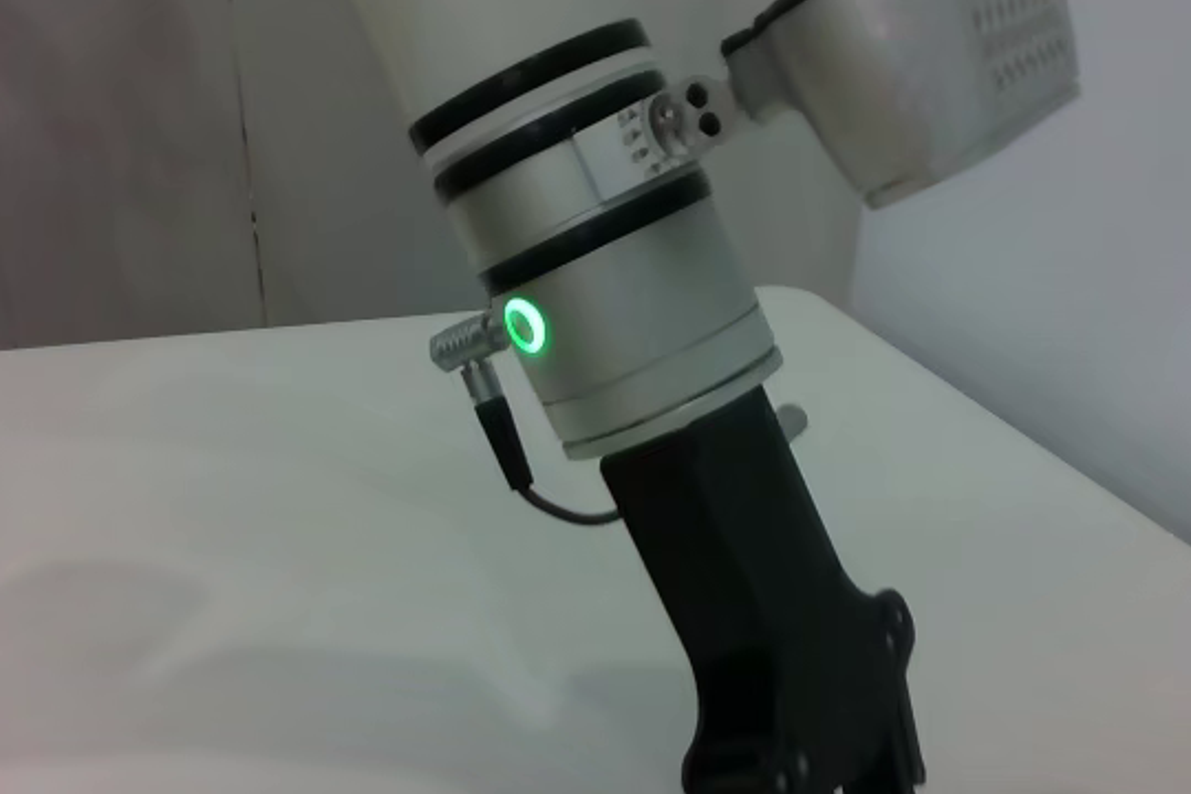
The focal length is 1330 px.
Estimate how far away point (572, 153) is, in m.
0.282
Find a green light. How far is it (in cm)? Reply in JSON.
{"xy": [528, 327], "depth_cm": 30.1}
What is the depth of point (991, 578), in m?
0.565
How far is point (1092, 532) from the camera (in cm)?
60.6
